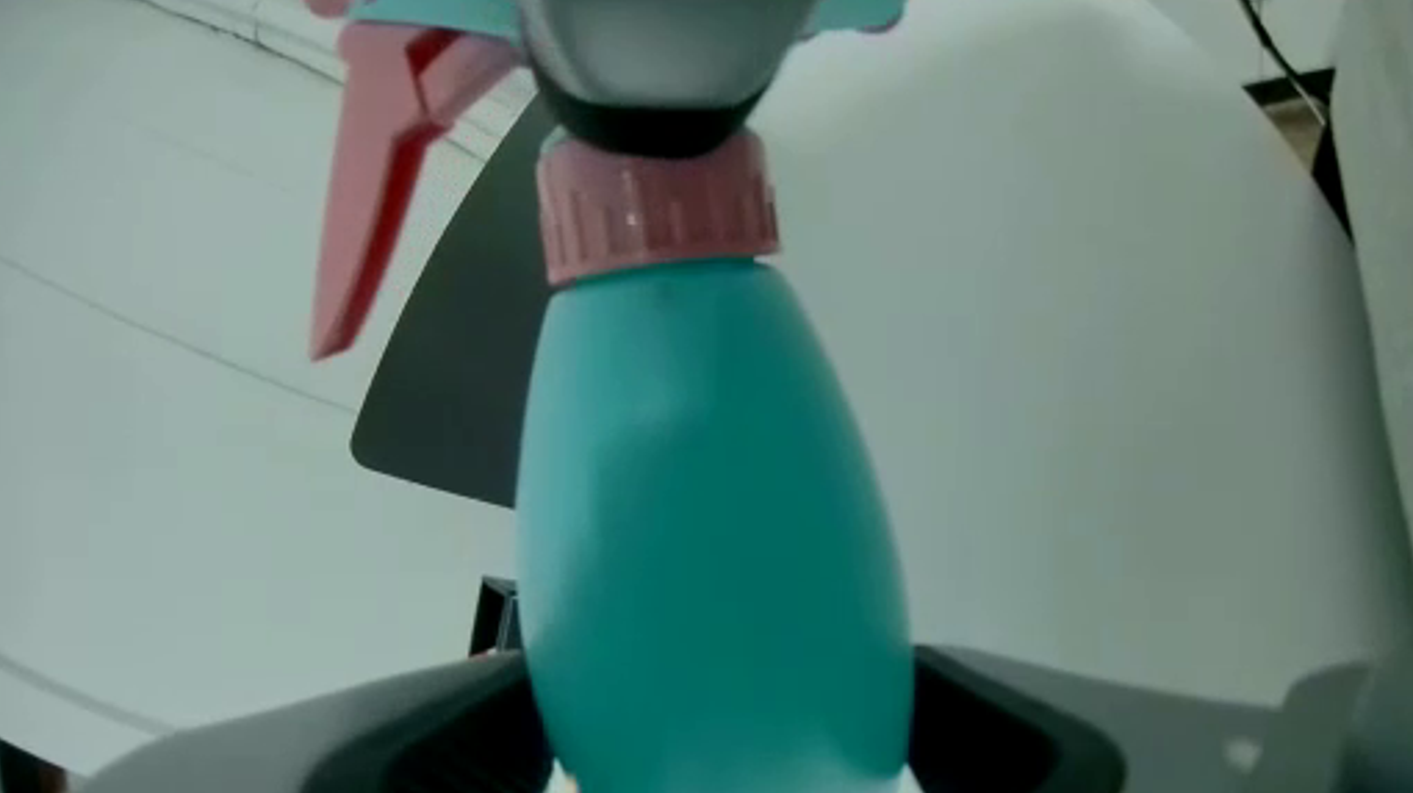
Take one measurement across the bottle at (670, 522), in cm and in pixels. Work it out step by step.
Real size ≈ 5.4 cm
Opposite edges: (519, 531), (882, 511)
Apparent size = √((882 − 519)² + (531 − 511)²) = 364 px
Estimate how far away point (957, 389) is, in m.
0.227
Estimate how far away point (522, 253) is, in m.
0.387
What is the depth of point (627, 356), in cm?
5.2
